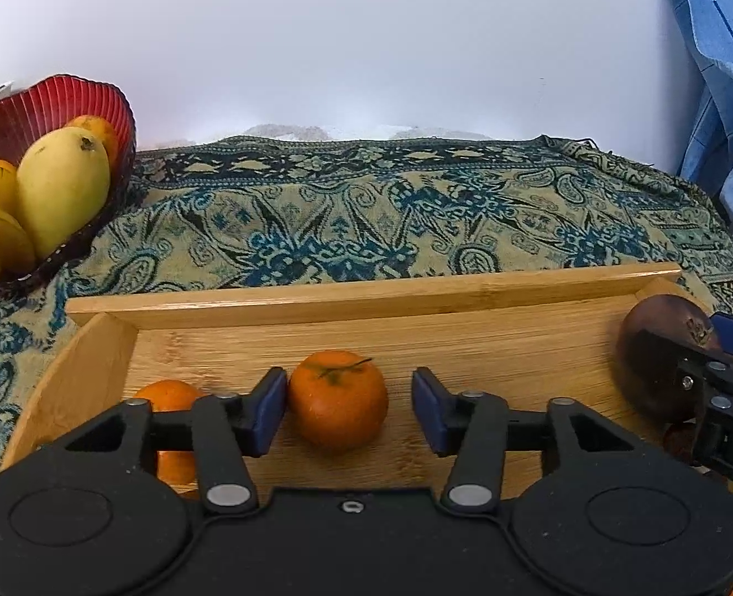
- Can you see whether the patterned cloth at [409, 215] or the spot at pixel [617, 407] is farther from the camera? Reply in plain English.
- As for the patterned cloth at [409, 215] and the spot at pixel [617, 407], the farther away is the patterned cloth at [409, 215].
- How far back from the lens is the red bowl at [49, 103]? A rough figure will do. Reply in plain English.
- The red bowl at [49, 103] has a depth from the camera of 0.28m.
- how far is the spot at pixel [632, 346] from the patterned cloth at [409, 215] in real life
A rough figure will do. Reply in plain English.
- The patterned cloth at [409, 215] and the spot at pixel [632, 346] sit about 0.18m from each other.
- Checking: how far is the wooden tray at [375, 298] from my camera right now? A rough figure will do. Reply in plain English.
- The camera sees the wooden tray at [375, 298] at a depth of 0.21m.
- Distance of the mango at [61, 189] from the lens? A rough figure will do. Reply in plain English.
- The camera depth at the mango at [61, 189] is 0.22m.
